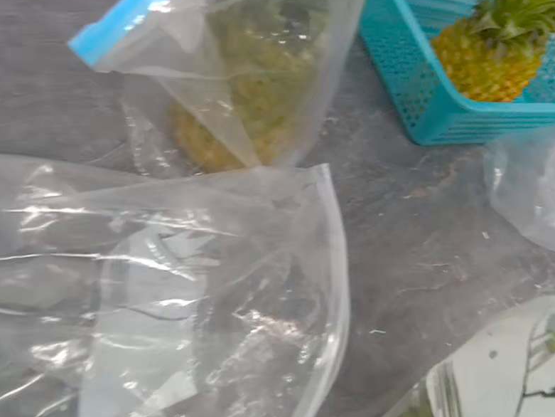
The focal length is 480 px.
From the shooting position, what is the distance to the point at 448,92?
467 mm

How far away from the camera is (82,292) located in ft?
1.142

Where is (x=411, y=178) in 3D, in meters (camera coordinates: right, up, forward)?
(0.158, 0.032, 0.538)

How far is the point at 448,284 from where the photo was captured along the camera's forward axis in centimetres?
47.8

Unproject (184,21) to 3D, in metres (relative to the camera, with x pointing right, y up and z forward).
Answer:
(-0.044, 0.087, 0.244)

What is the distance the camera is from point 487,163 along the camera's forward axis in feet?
1.930

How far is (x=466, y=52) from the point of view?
49.3cm

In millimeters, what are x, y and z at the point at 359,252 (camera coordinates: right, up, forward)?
(83, -40, 458)

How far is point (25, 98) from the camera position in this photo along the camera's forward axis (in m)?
0.416

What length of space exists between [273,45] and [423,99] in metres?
0.262

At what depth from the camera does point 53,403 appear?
1.027 ft

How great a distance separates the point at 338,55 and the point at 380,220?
183 millimetres

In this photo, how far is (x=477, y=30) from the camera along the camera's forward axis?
1.549 ft

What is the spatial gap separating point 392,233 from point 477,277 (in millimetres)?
109

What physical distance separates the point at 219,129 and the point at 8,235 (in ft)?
0.520

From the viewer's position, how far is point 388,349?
0.417 metres
